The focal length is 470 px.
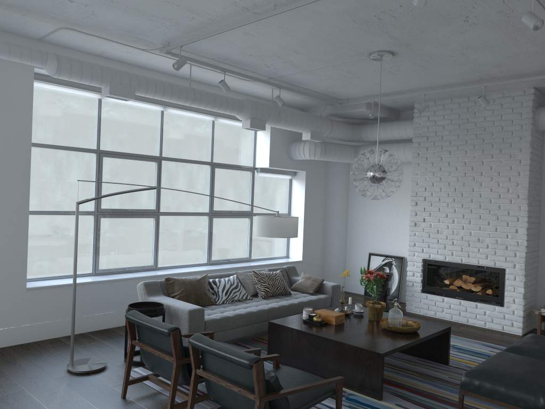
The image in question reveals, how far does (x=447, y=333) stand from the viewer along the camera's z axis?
4.85 m

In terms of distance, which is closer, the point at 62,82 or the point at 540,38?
the point at 540,38

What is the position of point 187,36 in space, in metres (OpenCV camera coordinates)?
(-0.85, -1.67, 4.71)

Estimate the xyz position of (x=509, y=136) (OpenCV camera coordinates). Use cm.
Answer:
(316, -91, 629)

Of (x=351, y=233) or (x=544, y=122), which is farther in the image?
(x=351, y=233)

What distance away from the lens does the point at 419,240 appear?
713 centimetres

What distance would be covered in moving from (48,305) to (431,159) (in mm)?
5468

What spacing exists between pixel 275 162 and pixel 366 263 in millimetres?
2495

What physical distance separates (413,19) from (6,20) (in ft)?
12.3

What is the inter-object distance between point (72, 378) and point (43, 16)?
129 inches

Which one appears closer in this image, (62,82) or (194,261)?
(62,82)

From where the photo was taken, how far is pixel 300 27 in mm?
4351

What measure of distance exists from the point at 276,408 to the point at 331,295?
334 cm

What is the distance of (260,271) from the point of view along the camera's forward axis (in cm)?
642

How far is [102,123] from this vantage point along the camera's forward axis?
21.4 m

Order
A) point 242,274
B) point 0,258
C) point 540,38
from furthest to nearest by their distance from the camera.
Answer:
point 242,274
point 0,258
point 540,38

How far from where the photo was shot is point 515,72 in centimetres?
547

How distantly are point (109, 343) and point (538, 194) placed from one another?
5.80 meters

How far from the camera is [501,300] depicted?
6312mm

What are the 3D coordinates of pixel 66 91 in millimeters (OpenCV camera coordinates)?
(-2421, -1331, 5554)

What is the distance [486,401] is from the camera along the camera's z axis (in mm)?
3285

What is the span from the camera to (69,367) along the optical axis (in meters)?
4.30

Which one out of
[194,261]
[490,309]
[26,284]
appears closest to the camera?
[26,284]
